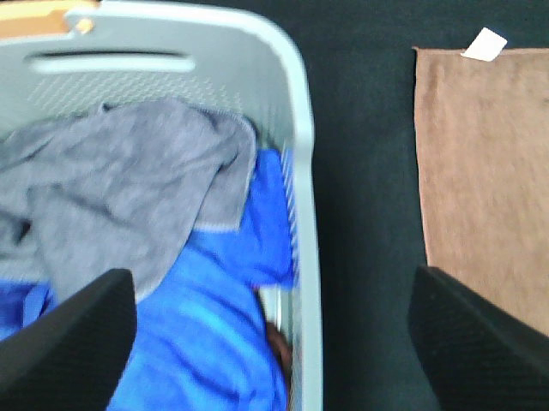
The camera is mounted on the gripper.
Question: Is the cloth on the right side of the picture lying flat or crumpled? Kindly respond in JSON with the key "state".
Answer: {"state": "flat"}

Question: Does the blue cloth at 207,343 lie closer than 10 centimeters to the tips of the claw? Return JSON.
Answer: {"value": false}

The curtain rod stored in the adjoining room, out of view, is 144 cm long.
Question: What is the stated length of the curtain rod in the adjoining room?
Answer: The curtain rod is stated to be 144 cm long.

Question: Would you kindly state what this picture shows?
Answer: The picture shows a gripper's view of a grey laundry-style basket holding cloths, beside a tan cloth spread on a dark surface.

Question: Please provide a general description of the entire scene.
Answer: A grey plastic basket containing crumpled grey and blue cloths stands on the left side of a dark surface. A tan cloth lies flat on the right, with a small white tag-like piece at its upper edge. Two dark, blurred gripper fingers are visible at the bottom of the view.

